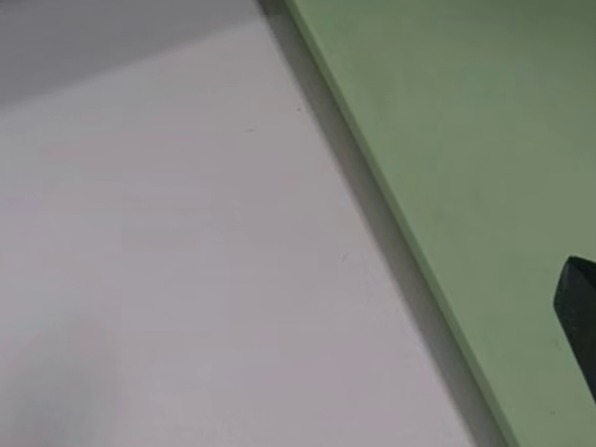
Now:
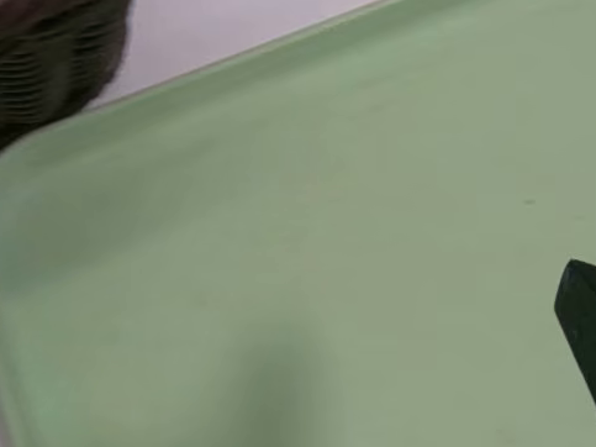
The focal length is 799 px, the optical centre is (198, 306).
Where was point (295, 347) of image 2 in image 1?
[495, 36]
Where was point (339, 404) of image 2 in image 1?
[527, 70]
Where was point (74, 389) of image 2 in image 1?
[350, 55]
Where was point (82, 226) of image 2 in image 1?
out of view
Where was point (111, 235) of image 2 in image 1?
out of view
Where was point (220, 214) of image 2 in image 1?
out of view
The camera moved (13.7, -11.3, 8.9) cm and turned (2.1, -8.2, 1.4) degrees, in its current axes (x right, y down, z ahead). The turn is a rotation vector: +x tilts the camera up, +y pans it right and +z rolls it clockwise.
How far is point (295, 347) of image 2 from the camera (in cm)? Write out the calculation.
Match in image 1: (495, 36)
Lens distortion: small
Corrected for the turn = (495, 36) rotated by (-2.1, 8.2, -1.4) degrees = (622, 43)
Disparity in x = 622 - 295 = 327 px
Pixels from centre = 622 - 198 = 424 px
Depth = (focal length × move right - pixels from centre × move ahead) / disparity = (799 × 13.7 - 424 × 8.9) / 327 = (10946.3 - 3773.6) / 327 = 7172.7 / 327 = 21.9 cm
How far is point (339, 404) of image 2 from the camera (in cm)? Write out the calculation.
Match in image 1: (527, 70)
Lens distortion: small
Corrected for the turn = (527, 70) rotated by (-2.1, 8.2, -1.4) degrees = (660, 76)
Disparity in y = 76 - 404 = -328 px
Pixels from centre = 76 - 306 = -230 px
Depth = (focal length × move down - pixels from centre × move ahead) / disparity = (799 × (-11.3) - (-230) × 8.9) / (-328) = (-9028.7 - (-2047)) / (-328) = -6981.7 / (-328) = 21.3 cm
